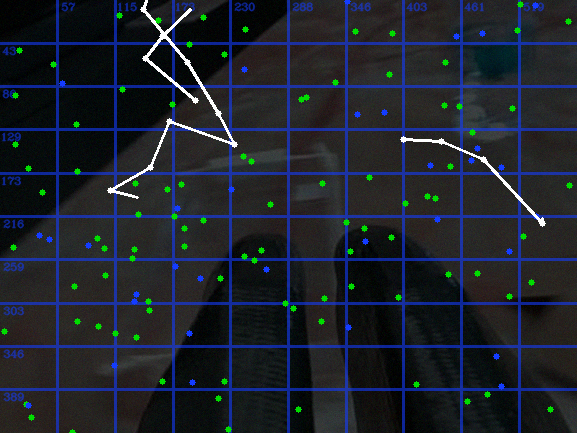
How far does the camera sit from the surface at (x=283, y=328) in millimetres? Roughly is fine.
I'd say 69 mm.
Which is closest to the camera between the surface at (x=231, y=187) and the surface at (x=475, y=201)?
Pretty sure it's the surface at (x=475, y=201).
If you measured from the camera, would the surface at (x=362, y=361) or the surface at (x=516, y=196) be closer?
The nearer one is the surface at (x=362, y=361).
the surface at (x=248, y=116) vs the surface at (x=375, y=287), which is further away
It's the surface at (x=248, y=116).
